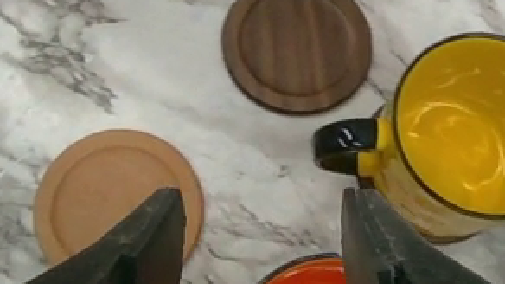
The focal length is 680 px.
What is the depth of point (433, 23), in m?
0.425
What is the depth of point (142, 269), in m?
0.099
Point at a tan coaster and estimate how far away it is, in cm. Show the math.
Pixel: (111, 168)
Edge pixels: (34, 199), (202, 190)
Apparent size = sqrt((202 - 34)^2 + (199 - 190)^2) = 168 px
Real size: about 9.0 cm
Depth = focal length * real size / apparent size = 680 * 9.0 / 168 = 36.4 cm
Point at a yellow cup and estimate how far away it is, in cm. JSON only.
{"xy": [473, 146], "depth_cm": 38.5}
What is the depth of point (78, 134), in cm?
38.4
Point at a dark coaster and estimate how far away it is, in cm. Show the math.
Pixel: (296, 35)
Edge pixels: (222, 44), (370, 44)
Apparent size = 370 - 222 = 148 px
Real size: about 8.9 cm
Depth = focal length * real size / apparent size = 680 * 8.9 / 148 = 40.9 cm
